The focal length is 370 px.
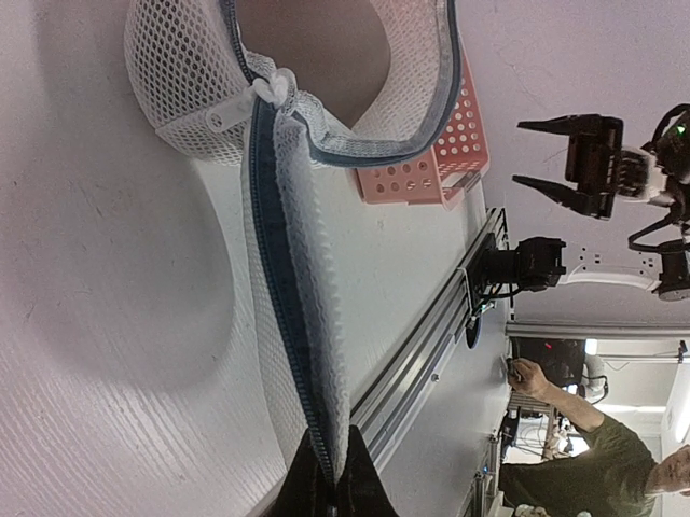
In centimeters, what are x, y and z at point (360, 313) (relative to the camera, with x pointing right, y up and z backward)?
(2.3, -5.7, -34.3)

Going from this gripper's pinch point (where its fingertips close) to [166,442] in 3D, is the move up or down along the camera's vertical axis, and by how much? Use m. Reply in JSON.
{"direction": "down", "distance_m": 0.058}

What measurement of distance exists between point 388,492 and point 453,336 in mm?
241

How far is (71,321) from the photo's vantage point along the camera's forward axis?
14.4 centimetres

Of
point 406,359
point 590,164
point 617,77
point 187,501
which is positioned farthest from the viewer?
point 617,77

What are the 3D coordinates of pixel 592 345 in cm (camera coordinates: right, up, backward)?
(149.8, -53.9, -174.8)

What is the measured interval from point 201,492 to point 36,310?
0.153 m

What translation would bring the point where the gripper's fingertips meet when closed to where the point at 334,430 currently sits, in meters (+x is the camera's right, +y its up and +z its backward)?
(0.001, 0.016, 0.024)

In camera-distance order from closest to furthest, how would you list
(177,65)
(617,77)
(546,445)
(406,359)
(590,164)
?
(177,65), (590,164), (406,359), (617,77), (546,445)

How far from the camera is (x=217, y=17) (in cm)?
10.1

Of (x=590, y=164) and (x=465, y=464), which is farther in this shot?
(x=465, y=464)

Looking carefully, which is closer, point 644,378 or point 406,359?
point 406,359

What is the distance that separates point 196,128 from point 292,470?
0.140m

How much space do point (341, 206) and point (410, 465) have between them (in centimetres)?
35.0

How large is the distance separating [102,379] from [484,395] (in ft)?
2.450

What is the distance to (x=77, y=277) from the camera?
14.8cm

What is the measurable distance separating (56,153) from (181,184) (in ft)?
0.249

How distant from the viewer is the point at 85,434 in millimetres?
142

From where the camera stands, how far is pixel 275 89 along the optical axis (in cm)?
9.1

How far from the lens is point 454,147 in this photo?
45.2 centimetres

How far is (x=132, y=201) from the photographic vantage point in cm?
17.3

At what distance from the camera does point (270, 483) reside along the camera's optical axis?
24.1cm

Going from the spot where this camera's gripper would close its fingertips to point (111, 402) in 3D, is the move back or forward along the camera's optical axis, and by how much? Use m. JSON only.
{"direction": "forward", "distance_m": 0.064}

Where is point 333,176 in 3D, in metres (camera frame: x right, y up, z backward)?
(-0.002, 0.067, -0.315)

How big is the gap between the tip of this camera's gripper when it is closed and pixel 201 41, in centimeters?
13.7

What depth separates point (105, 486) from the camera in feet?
0.473

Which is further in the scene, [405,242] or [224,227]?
[405,242]
